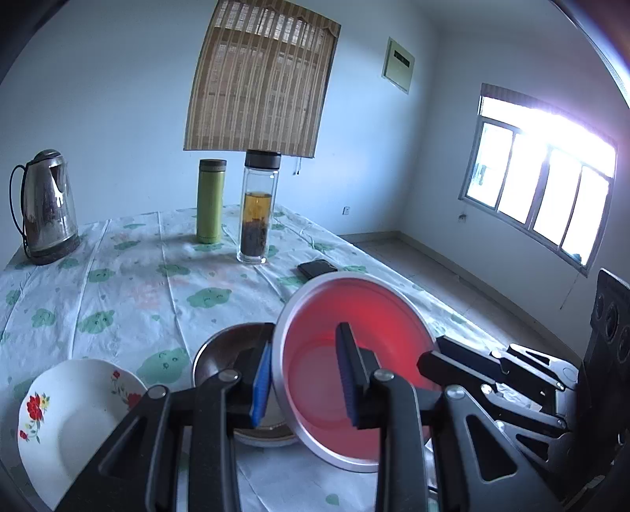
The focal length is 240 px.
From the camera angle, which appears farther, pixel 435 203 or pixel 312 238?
pixel 435 203

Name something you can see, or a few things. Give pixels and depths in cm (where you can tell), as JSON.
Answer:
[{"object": "steel bowl", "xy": [225, 351], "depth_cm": 20.9}, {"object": "white flowered plate", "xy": [75, 414]}, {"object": "green flask", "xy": [212, 201], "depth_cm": 46.7}, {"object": "glass tea bottle", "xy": [258, 213]}, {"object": "steel kettle", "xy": [45, 207]}, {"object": "black phone", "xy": [317, 269]}]

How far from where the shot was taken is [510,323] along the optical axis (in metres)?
1.912

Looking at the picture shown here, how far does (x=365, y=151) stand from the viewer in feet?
7.704

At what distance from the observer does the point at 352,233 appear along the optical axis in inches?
112.26

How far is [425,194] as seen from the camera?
295.7cm

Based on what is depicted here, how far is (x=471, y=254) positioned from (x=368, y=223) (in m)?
1.450

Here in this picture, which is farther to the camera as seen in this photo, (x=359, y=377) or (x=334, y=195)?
(x=334, y=195)

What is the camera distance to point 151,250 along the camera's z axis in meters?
0.431

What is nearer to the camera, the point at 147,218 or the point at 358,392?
the point at 358,392

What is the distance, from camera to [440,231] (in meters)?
2.881

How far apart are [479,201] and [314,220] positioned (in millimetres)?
2171

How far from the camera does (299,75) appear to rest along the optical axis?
154.9 cm

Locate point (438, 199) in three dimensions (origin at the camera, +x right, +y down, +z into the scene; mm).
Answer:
(1775, -948, 2821)

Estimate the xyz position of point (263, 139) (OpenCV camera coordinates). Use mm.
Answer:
(-359, -1048, 1722)

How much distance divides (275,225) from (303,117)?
1.633 meters

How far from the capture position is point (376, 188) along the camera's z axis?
8.886 ft

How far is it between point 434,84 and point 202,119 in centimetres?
317.9
